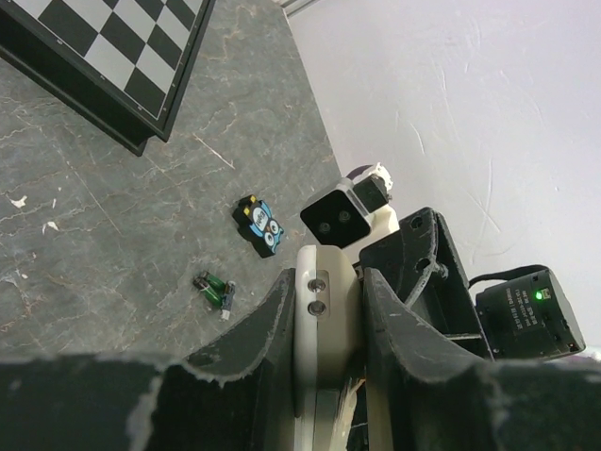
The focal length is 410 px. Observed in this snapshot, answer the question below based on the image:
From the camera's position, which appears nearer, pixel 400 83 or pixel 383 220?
pixel 383 220

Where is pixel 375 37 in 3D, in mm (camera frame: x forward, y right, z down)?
(788, 147, -370)

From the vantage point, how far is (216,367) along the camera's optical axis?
7.0 cm

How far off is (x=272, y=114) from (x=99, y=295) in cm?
40.9

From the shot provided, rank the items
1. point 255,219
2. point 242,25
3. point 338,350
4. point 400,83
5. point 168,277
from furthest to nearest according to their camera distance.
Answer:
point 400,83, point 242,25, point 255,219, point 168,277, point 338,350

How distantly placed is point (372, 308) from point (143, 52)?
372 millimetres

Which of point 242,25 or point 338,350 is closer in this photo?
point 338,350

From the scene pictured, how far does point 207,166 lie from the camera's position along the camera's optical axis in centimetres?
47.5

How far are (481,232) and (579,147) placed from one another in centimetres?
21.9

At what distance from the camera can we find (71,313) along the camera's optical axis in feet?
0.99

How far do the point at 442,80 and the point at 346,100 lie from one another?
7.53 inches

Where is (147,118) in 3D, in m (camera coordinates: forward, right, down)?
(0.366, -0.131, -0.093)

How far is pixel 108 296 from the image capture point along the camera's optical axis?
328 mm

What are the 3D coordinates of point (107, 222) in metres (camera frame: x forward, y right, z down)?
(0.348, -0.157, -0.003)

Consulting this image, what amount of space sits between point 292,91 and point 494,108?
0.37m

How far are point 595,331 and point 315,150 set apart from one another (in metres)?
0.60

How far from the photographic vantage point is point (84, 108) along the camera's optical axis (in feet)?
1.17

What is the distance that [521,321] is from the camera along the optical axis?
0.25 m

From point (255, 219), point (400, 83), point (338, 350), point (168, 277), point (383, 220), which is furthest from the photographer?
point (400, 83)

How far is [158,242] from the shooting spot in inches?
15.13

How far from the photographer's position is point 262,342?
85 mm

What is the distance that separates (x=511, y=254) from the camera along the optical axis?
72.7 cm
